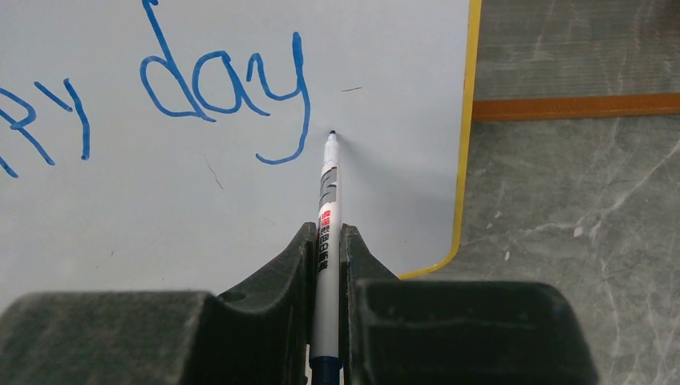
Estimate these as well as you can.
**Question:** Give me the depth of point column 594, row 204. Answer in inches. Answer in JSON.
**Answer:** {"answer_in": 13.3}

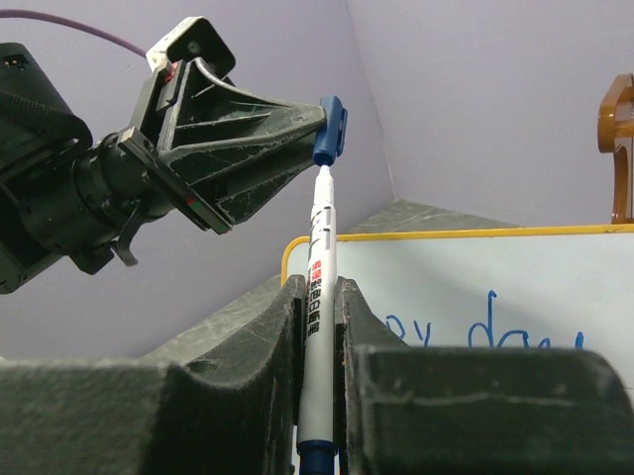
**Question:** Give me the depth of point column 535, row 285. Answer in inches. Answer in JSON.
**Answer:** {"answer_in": 11.8}

